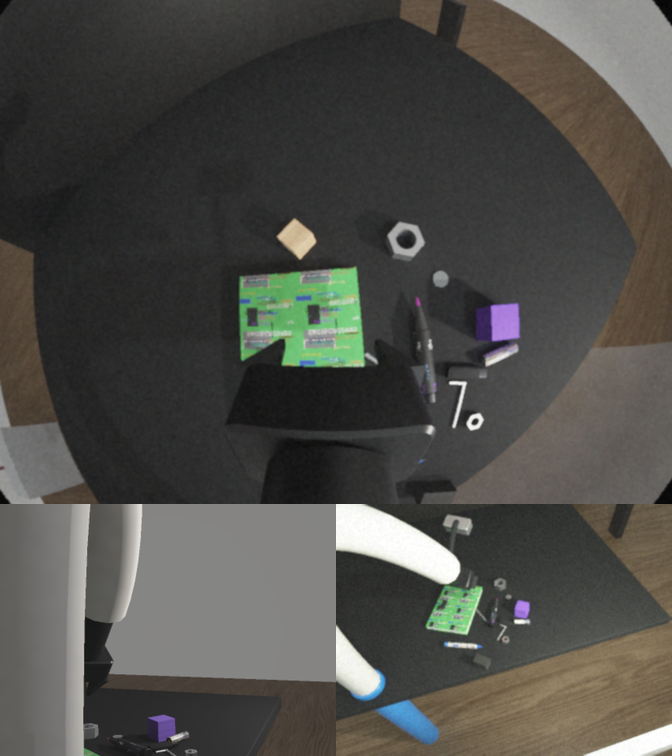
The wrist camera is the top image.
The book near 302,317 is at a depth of 27 cm.
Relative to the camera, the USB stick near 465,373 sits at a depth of 24 cm.
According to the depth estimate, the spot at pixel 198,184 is 35 cm from the camera.
